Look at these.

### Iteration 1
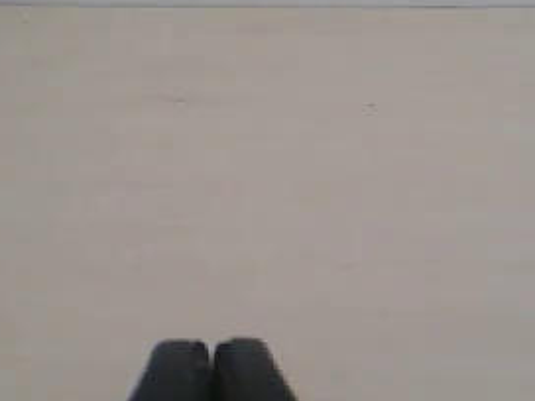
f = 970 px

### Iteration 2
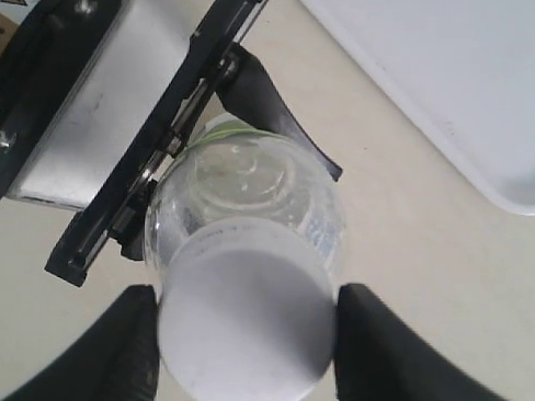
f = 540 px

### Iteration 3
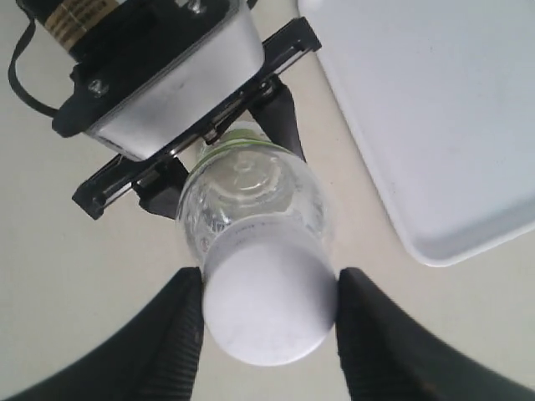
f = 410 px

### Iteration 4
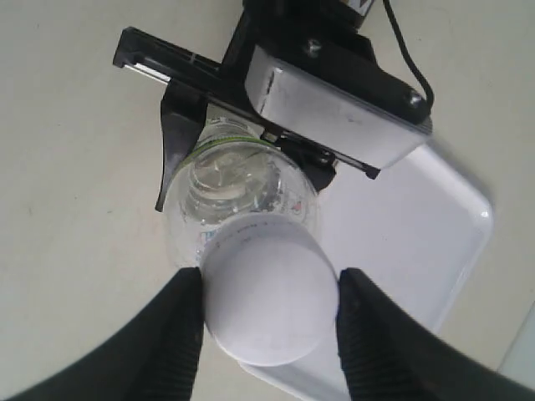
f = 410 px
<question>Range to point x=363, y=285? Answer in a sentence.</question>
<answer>I'd estimate 4.1 in.</answer>
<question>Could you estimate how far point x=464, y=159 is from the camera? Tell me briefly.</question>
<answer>16.7 in, roughly.</answer>
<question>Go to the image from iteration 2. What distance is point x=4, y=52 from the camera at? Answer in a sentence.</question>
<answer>It's roughly 7.9 in from the lens.</answer>
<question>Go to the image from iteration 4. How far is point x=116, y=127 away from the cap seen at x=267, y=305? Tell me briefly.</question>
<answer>About 9.7 in apart.</answer>
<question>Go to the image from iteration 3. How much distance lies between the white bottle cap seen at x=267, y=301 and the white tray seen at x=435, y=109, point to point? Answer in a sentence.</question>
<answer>It comes to 11.8 in.</answer>
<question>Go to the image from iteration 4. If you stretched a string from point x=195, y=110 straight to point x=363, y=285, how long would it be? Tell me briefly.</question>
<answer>Roughly 5.9 in in a straight line.</answer>
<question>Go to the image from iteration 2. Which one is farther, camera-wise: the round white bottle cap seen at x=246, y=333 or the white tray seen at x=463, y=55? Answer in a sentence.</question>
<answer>I'd go with the white tray.</answer>
